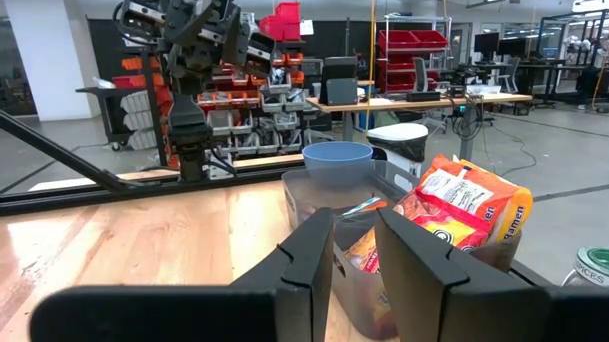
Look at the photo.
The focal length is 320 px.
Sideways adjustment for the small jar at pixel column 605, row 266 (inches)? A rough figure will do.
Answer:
right: 8 in
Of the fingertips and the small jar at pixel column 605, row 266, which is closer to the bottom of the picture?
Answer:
the small jar at pixel column 605, row 266
